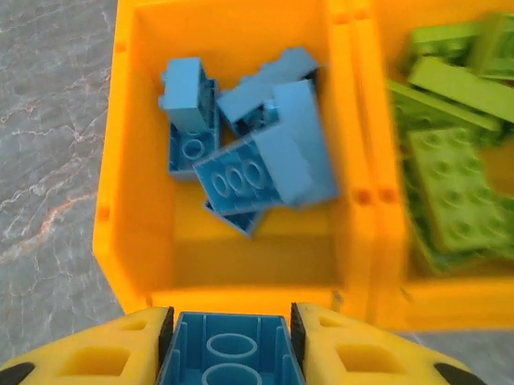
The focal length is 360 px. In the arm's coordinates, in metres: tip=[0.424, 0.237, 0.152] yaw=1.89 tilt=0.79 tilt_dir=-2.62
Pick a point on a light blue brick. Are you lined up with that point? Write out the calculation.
Light blue brick: pixel (229, 367)
Going straight down, the gripper lands at: (232, 322)
Offset right in the image ~ 0.005 m
Offset up in the image ~ -0.007 m
Image right, in the arm's axes = (cos(yaw), sin(yaw)) = (cos(1.89), sin(1.89)) = (-0.314, 0.949)
Image up, in the arm's axes = (-sin(yaw), cos(yaw)) = (-0.949, -0.314)
Move = offset right * image right + offset up * image up = 0.005 * (-0.314, 0.949) + (-0.007) * (-0.949, -0.314) = (0.005, 0.007) m
Goal = tip + move = (0.424, 0.237) + (0.005, 0.007) = (0.429, 0.244) m
Length of the move = sqrt(0.005**2 + 0.007**2) = 0.009 m
Lined up (within 0.02 m)? 0.009 < 0.02, so yes
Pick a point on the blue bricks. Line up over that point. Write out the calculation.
Blue bricks: pixel (256, 166)
Going straight down, the gripper lands at: (232, 322)
Offset right in the image ~ -0.001 m
Offset up in the image ~ 0.070 m
Image right, in the arm's axes = (cos(yaw), sin(yaw)) = (cos(1.89), sin(1.89)) = (-0.314, 0.949)
Image up, in the arm's axes = (-sin(yaw), cos(yaw)) = (-0.949, -0.314)
Move = offset right * image right + offset up * image up = -0.001 * (-0.314, 0.949) + 0.070 * (-0.949, -0.314) = (-0.066, -0.023) m
Goal = tip + move = (0.424, 0.237) + (-0.066, -0.023) = (0.358, 0.214) m
Length of the move = sqrt((-0.066)**2 + (-0.023)**2) = 0.070 m
Lined up before the move (within 0.02 m)? 0.070 >= 0.02, so no
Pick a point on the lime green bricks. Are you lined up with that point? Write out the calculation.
Lime green bricks: pixel (451, 180)
Going straight down, the gripper lands at: (232, 322)
Offset right in the image ~ 0.095 m
Offset up in the image ~ 0.063 m
Image right, in the arm's axes = (cos(yaw), sin(yaw)) = (cos(1.89), sin(1.89)) = (-0.314, 0.949)
Image up, in the arm's axes = (-sin(yaw), cos(yaw)) = (-0.949, -0.314)
Move = offset right * image right + offset up * image up = 0.095 * (-0.314, 0.949) + 0.063 * (-0.949, -0.314) = (-0.090, 0.070) m
Goal = tip + move = (0.424, 0.237) + (-0.090, 0.070) = (0.334, 0.307) m
Length of the move = sqrt((-0.090)**2 + 0.070**2) = 0.114 m
Lined up (within 0.02 m)? 0.114 >= 0.02, so no
